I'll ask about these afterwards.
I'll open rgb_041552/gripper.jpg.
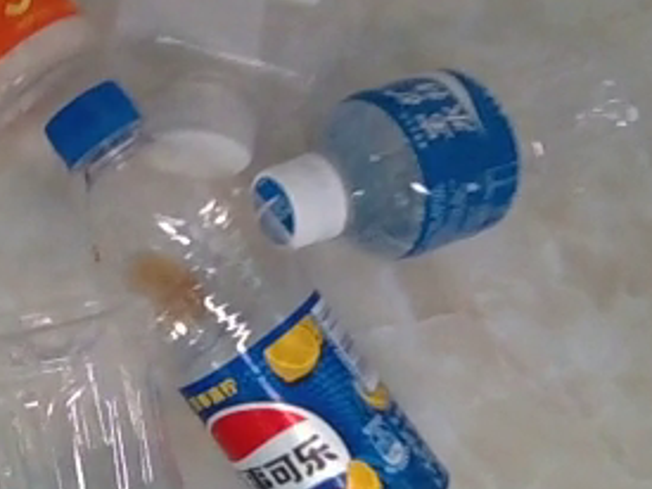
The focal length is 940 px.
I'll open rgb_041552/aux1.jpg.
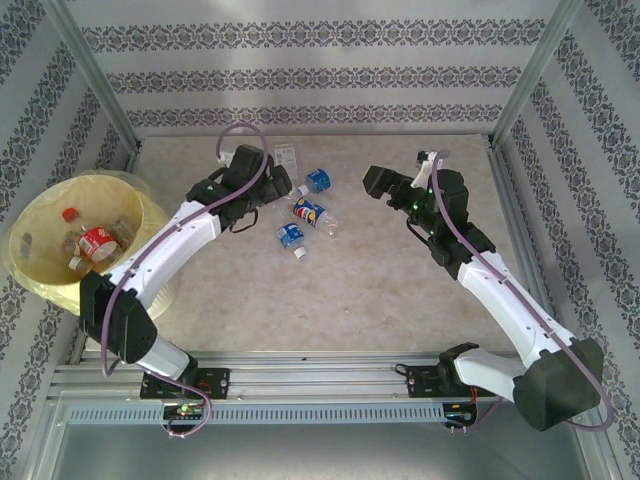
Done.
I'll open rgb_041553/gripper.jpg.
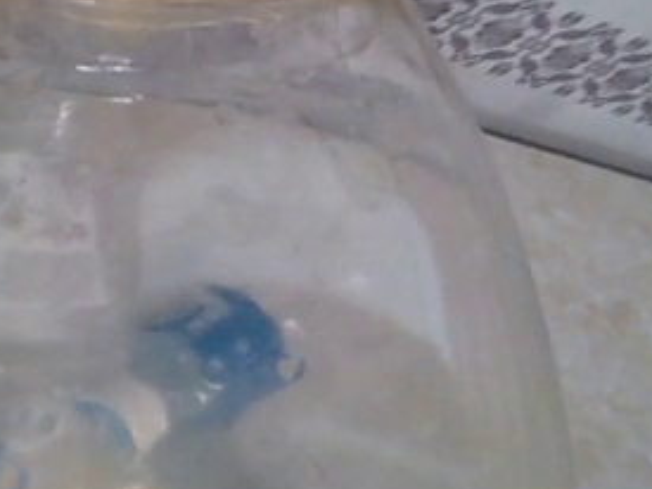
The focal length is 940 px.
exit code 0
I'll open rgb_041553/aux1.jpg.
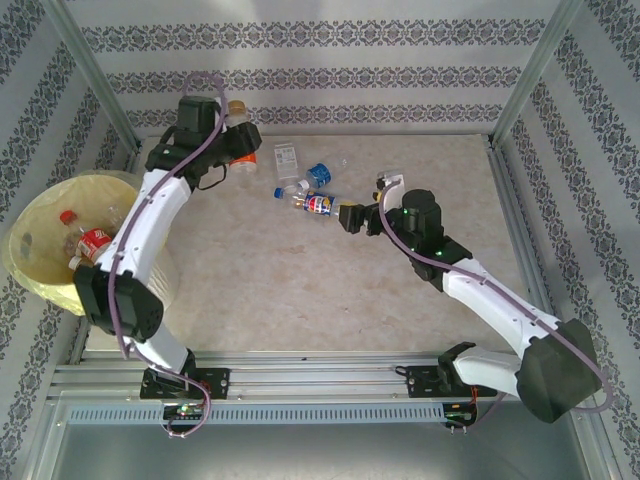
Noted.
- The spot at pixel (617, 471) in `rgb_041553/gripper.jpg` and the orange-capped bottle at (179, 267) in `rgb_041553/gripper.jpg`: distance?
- about 598 mm
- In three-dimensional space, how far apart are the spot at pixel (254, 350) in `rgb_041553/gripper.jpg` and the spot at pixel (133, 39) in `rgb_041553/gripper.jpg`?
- about 26 mm
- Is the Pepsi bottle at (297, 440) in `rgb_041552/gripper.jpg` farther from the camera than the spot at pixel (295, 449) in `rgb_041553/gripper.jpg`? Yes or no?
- yes
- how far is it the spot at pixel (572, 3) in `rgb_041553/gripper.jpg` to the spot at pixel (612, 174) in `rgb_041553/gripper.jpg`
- about 197 mm
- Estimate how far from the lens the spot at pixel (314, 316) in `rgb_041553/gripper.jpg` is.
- about 62 mm
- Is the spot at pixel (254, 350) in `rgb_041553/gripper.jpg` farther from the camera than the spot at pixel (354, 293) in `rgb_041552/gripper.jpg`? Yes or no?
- no
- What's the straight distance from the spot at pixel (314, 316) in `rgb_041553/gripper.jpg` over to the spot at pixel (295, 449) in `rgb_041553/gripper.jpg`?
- about 9 mm
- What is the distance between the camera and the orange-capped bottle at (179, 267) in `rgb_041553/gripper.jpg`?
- about 63 mm
